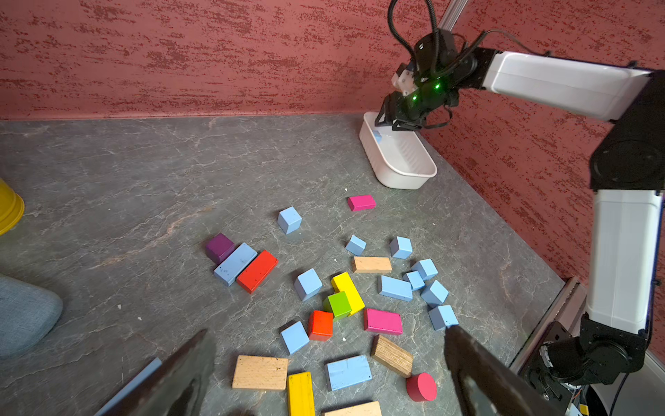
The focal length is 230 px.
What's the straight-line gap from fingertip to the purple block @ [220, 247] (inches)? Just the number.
11.7
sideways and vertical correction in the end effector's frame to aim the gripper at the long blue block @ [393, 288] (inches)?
right: 4.5, down: 8.7
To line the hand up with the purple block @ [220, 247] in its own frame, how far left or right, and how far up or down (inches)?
left: 6.4, down: 4.7
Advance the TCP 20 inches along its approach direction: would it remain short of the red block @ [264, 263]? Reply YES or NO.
NO
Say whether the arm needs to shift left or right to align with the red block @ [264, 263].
left
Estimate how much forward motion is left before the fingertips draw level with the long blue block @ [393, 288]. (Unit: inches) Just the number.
9.7
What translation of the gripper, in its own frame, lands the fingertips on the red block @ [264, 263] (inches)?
left: 4.0, down: 6.0, forward: 9.0
